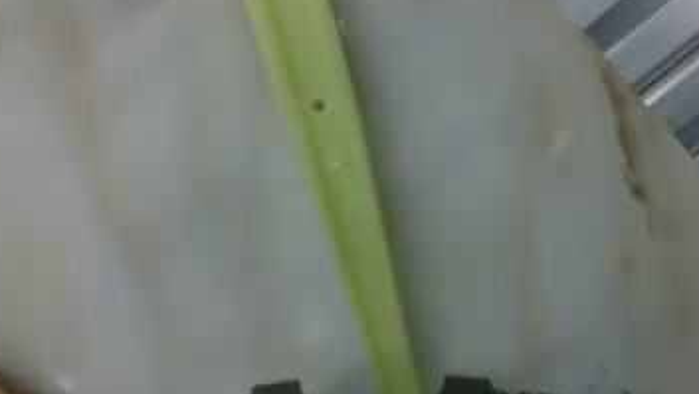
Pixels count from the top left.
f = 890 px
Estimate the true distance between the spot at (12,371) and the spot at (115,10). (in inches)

They're about 4.7 in apart.

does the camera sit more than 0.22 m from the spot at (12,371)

yes

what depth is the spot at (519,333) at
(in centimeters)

Maybe 27.1 cm.

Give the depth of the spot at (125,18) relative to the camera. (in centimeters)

Approximately 27.4 cm.

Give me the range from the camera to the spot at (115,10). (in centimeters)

Looks like 27.4 cm.

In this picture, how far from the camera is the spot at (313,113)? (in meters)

Maybe 0.265 m.

